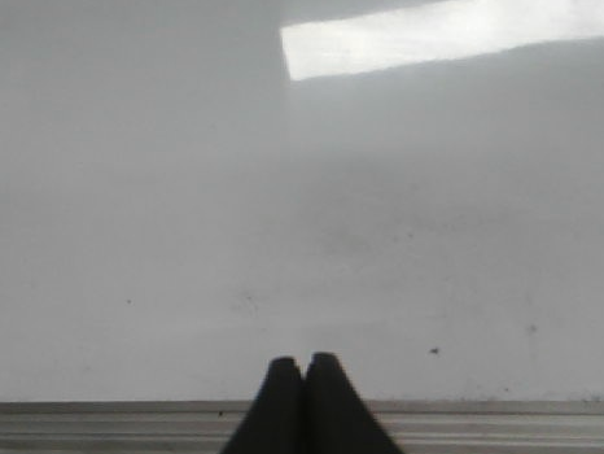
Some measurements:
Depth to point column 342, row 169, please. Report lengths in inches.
6.8

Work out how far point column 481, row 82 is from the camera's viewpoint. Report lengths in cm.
17.1

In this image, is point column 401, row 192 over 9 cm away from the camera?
yep

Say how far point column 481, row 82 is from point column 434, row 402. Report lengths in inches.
3.3

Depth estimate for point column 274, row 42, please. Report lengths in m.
0.181

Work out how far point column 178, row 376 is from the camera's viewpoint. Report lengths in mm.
173

